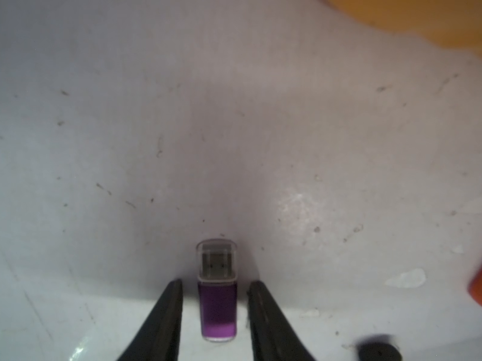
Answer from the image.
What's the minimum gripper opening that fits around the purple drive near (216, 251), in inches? 0.7
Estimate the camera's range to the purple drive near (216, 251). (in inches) 3.3
